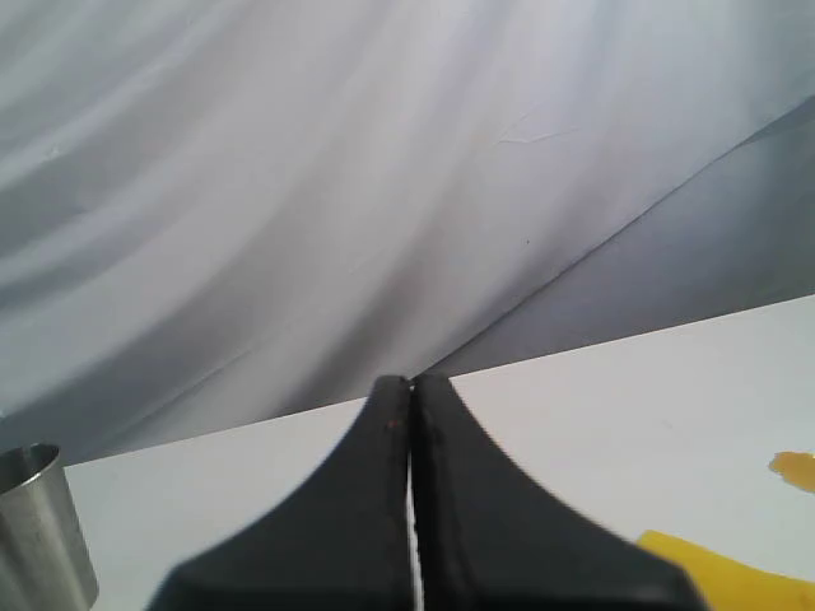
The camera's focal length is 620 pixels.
- how far to strafe and how far to raise or lower to aim at the small metal cup
[1] 7.4 in right and 6.4 in down
[2] 7.4 in left and 6.4 in up
[3] 7.4 in left and 6.4 in down
[4] 7.4 in right and 6.4 in up
- 3
- Please say if the sponge is on the left or right of the tool.
[1] left
[2] right
- 2
- Sideways distance, fingertips to the spill?
[1] 8.2 in right
[2] 8.2 in left
- 1
- Vertical offset of the sponge w.r.t. gripper axis, tool frame.
[1] 5.8 in up
[2] 5.8 in down
- 2
